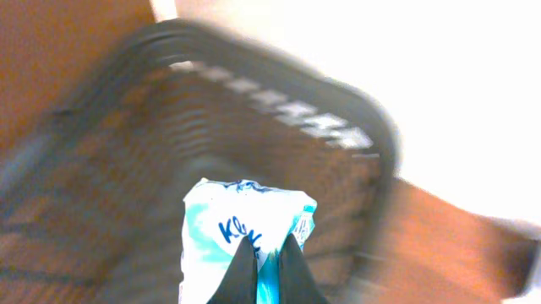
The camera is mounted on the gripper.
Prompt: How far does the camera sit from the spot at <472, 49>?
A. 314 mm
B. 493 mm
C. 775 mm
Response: A

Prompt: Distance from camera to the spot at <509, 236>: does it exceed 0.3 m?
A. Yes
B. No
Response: A

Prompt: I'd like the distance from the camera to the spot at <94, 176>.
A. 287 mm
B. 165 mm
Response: A

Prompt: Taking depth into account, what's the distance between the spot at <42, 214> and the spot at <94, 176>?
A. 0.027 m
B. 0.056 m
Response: B

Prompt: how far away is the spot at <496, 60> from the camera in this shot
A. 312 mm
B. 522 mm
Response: A

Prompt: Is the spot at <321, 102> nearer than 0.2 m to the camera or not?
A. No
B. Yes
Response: A

